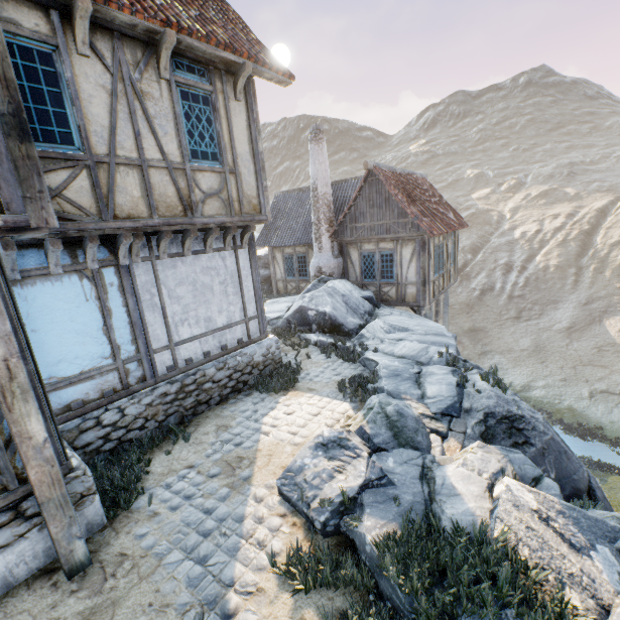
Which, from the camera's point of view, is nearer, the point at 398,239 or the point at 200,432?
the point at 200,432

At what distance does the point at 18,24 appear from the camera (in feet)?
13.8

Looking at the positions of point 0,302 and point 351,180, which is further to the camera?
point 351,180

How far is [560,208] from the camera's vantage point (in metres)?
44.7

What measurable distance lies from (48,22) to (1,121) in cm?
228

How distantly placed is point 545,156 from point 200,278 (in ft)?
270

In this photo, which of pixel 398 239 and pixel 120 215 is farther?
pixel 398 239

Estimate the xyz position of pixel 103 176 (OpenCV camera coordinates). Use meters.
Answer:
(-3.18, -2.05, 5.04)

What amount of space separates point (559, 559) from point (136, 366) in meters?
6.72

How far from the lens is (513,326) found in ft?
100

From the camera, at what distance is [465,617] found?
276cm

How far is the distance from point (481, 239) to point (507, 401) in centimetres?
4438

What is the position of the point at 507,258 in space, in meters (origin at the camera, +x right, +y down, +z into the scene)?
(23.46, -6.07, 38.14)

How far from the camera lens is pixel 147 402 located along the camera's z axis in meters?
6.19

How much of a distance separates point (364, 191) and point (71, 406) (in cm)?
1255

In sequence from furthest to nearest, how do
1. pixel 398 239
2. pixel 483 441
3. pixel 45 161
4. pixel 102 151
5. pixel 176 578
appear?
pixel 398 239 → pixel 483 441 → pixel 102 151 → pixel 45 161 → pixel 176 578

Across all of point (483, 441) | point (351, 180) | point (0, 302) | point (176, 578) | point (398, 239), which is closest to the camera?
point (0, 302)

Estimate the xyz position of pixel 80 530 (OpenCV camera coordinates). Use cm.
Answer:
(-272, 262, 381)

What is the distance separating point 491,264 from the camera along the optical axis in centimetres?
3824

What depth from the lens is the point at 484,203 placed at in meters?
53.7

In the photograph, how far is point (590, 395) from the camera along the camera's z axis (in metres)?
21.8

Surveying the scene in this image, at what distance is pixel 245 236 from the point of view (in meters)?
7.71

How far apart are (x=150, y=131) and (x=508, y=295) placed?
121 feet
